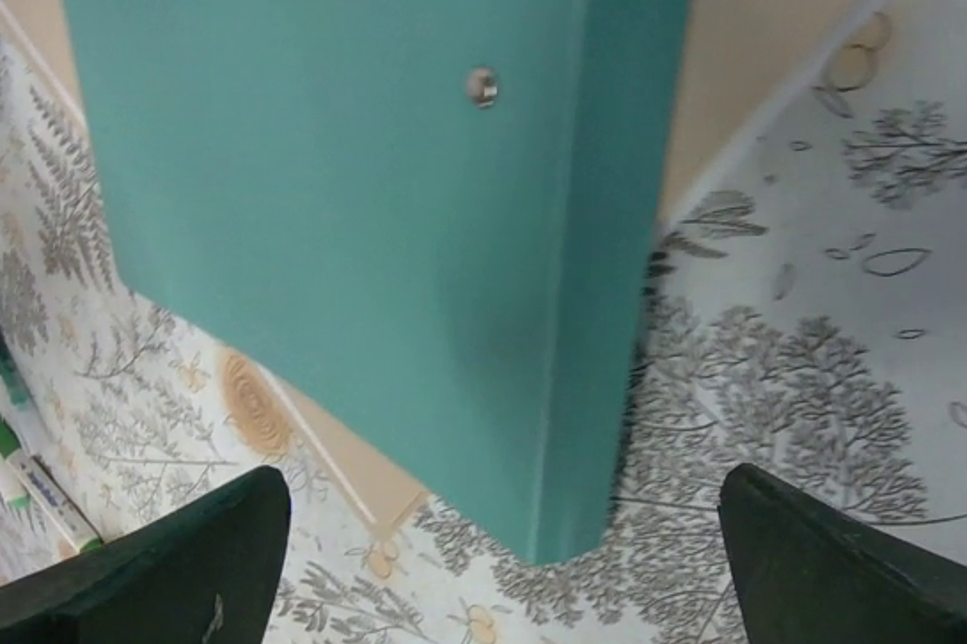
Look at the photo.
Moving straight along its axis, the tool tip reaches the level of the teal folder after 0.071m.
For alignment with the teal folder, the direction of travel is left.
